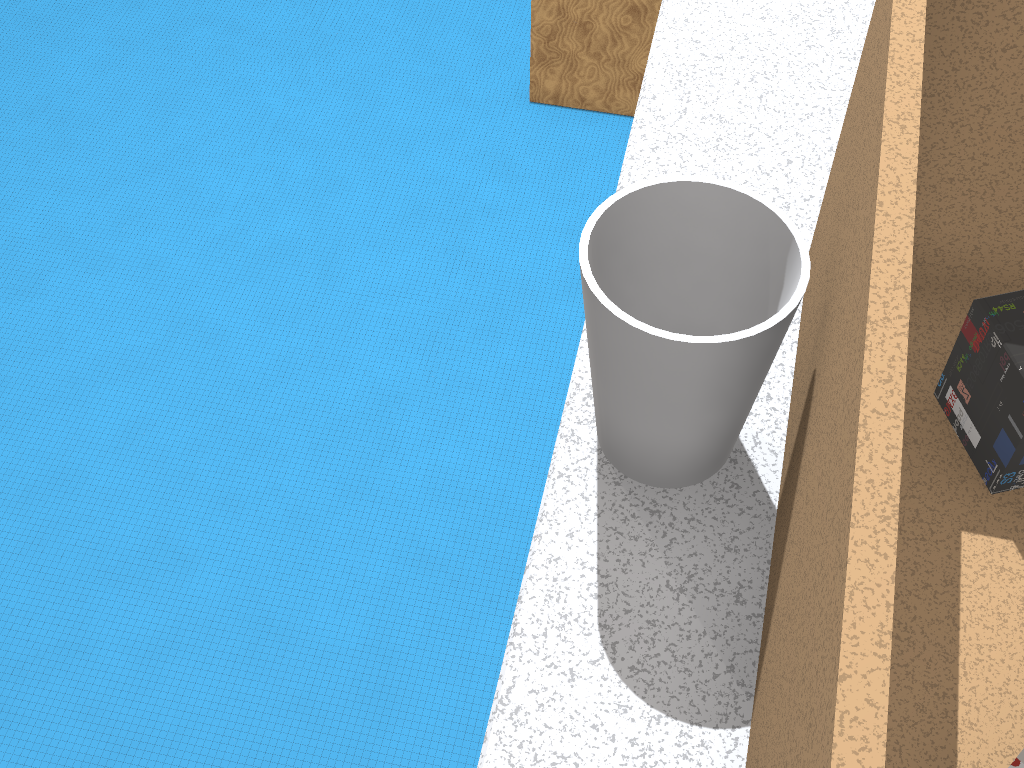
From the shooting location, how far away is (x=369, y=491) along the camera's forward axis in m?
1.590

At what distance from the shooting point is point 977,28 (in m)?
0.459

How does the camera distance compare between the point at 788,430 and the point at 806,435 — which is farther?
the point at 788,430

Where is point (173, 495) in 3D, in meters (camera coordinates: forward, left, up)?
(1.586, 0.415, -0.137)

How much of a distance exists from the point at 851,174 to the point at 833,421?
11.8cm

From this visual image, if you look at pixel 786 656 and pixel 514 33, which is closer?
pixel 786 656

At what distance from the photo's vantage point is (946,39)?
46.5 cm

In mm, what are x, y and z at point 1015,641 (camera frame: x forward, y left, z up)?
(456, -177, -91)

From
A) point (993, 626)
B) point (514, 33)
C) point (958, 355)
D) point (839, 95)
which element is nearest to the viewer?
point (993, 626)

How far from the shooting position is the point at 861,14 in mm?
682

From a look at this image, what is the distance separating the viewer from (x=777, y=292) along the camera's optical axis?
1.498 feet

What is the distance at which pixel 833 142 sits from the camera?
0.621 metres

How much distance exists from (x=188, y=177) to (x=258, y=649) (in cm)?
79.6

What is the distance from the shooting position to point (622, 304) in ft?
1.604

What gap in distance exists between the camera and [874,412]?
309 millimetres

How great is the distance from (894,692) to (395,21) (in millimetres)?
1895

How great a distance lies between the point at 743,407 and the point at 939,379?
11.4 centimetres

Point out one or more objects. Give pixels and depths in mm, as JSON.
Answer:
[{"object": "cup", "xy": [687, 286], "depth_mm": 491}]
